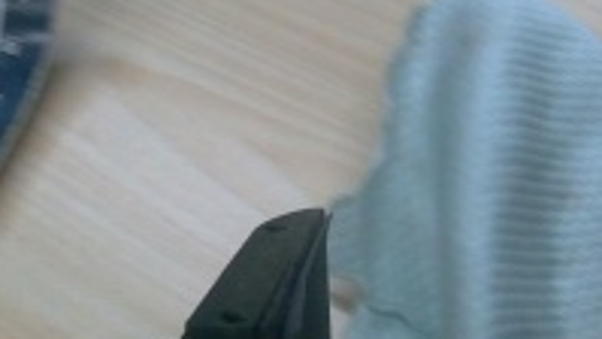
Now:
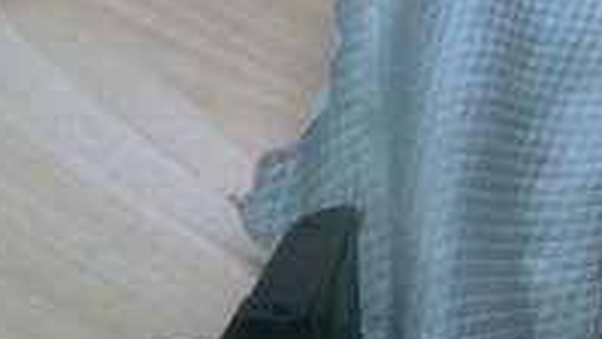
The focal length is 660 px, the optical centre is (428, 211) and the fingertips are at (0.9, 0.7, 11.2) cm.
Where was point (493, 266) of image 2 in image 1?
[527, 285]
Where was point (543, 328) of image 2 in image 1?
[572, 338]
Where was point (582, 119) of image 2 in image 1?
[599, 159]
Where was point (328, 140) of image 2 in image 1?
[384, 187]
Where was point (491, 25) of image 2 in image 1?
[517, 86]
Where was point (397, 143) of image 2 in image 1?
[441, 186]
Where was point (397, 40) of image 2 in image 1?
[439, 102]
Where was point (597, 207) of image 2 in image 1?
out of view
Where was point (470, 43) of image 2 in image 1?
[499, 101]
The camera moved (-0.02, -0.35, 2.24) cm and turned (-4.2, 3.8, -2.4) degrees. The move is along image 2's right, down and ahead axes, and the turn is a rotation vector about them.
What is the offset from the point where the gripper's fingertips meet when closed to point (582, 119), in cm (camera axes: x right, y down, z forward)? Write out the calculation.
Same point in image 1: (599, 159)
Lens distortion: small
Corrected for the turn = (599, 159) rotated by (4.2, -3.8, 2.4) degrees = (557, 117)
Shift in x = 557 - 582 = -25 px
Pixels from centre = 557 - 428 = 129 px
Depth = (focal length * move right - pixels from centre * move ahead) / shift = (660 * (-0.02) - 129 * 2.24) / (-25) = (-13.2 - 288.96) / (-25) = -302.16 / (-25) = 12.1 cm
Right of the camera = (x - centre x) * depth / focal length = (582 - 428) * 12.1 / 660 = 2.8 cm
Down from the camera = (y - centre y) * depth / focal length = (119 - 211) * 12.1 / 660 = -1.7 cm
Offset = (right, down, depth) - fingertips = (2.8, -1.7, 12.1) - (0.9, 0.7, 11.2) = (1.9, -2.4, 0.9) cm
Between the fingers? no
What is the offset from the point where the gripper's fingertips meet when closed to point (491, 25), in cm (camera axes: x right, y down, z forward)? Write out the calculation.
Same point in image 1: (517, 86)
Lens distortion: small
Corrected for the turn = (517, 86) rotated by (4.2, -3.8, 2.4) degrees = (480, 39)
Shift in y = 39 - 25 = 14 px
Pixels from centre = 39 - 211 = -172 px
Depth = (focal length * move down - pixels from centre * move ahead) / shift = (660 * (-0.35) - (-172) * 2.24) / 14 = (-231 - (-385.28)) / 14 = 154.28 / 14 = 11.0 cm
Right of the camera = (x - centre x) * depth / focal length = (491 - 428) * 11.0 / 660 = 1.1 cm
Down from the camera = (y - centre y) * depth / focal length = (25 - 211) * 11.0 / 660 = -3.1 cm
Offset = (right, down, depth) - fingertips = (1.1, -3.1, 11.0) - (0.9, 0.7, 11.2) = (0.2, -3.8, -0.2) cm
Between the fingers? no
